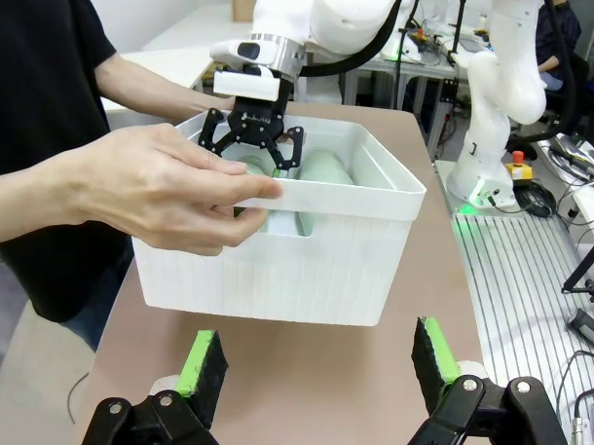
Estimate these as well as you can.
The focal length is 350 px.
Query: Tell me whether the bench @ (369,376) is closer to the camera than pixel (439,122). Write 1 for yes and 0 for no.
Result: 1
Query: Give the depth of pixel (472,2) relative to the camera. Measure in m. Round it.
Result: About 2.38 m.
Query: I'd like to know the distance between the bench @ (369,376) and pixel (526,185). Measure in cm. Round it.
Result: About 88 cm.
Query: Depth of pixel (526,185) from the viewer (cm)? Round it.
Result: About 96 cm.
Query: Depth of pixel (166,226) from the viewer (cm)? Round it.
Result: About 21 cm.
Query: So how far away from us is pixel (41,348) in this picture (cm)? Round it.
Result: About 135 cm.
